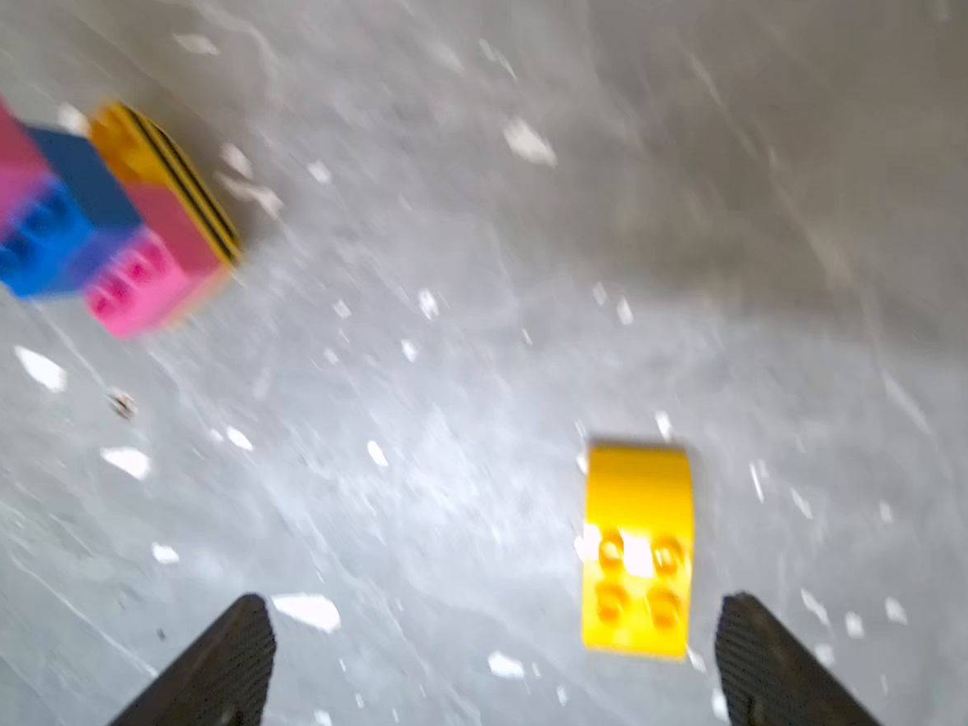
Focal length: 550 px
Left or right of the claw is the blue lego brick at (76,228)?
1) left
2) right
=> 1) left
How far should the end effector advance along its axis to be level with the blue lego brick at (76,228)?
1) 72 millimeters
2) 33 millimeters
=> 1) 72 millimeters
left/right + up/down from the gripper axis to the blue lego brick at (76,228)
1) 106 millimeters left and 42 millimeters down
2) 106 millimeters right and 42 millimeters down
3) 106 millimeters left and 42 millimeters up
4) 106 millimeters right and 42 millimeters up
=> 3) 106 millimeters left and 42 millimeters up
